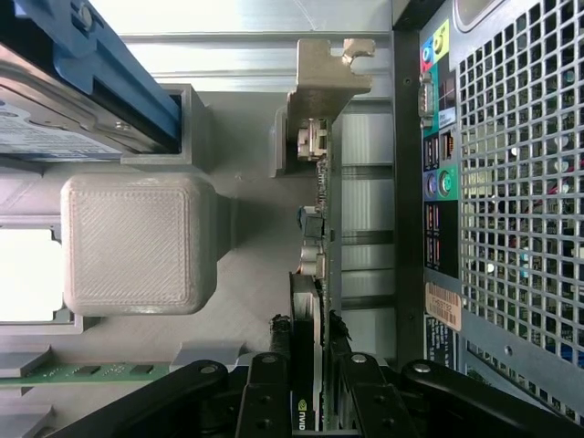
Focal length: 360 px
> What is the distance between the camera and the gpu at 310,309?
0.139 meters
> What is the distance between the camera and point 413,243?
0.203 meters
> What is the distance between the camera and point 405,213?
0.202 meters
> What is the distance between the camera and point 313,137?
0.136 meters
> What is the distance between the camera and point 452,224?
0.173 meters
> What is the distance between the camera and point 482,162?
0.148 meters
